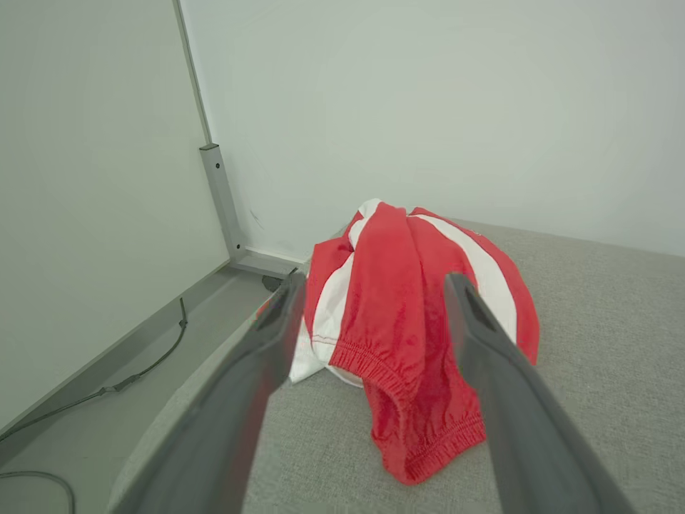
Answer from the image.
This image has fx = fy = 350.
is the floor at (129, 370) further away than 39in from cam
no
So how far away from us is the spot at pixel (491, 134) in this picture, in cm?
~57.4cm
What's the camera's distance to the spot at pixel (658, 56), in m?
~0.426m
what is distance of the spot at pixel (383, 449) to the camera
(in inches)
~9.0in
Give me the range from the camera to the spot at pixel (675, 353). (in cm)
~26.1cm
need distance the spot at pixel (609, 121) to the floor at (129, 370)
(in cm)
~99.6cm
